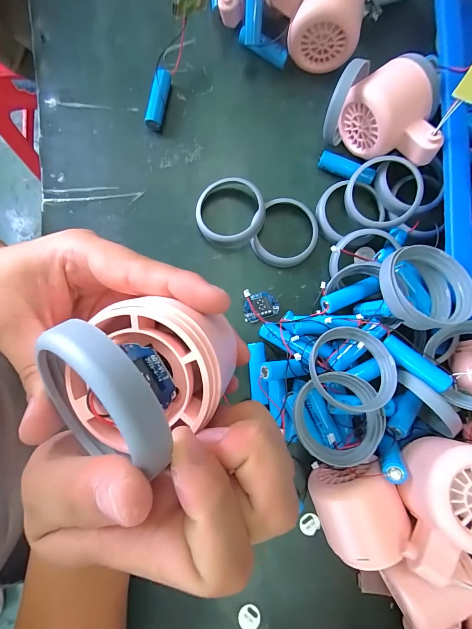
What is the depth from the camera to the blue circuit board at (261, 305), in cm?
25.6
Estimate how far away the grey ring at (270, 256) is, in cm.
26.2
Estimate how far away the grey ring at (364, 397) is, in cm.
21.0
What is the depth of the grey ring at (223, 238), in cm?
25.4
